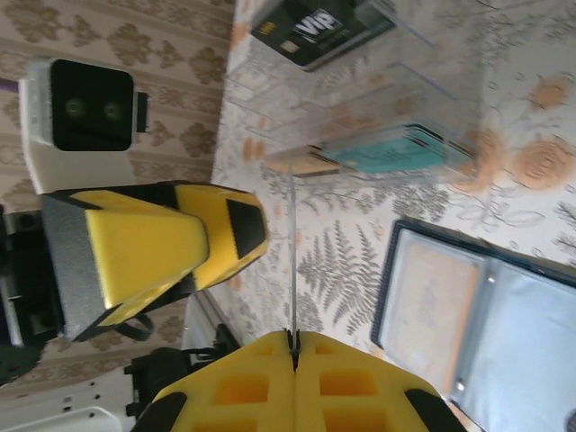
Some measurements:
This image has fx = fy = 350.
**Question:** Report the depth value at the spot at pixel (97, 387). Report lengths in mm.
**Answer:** Approximately 408 mm.

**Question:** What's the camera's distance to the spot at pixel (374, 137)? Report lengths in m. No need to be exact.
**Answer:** Looks like 0.22 m.

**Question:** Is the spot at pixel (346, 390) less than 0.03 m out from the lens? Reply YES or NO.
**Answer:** NO

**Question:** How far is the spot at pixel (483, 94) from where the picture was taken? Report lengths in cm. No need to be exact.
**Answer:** I'd say 22 cm.

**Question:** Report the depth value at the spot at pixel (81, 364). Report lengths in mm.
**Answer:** Maybe 697 mm.

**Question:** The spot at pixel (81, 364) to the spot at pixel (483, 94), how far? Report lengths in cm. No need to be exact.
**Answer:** The distance is about 81 cm.

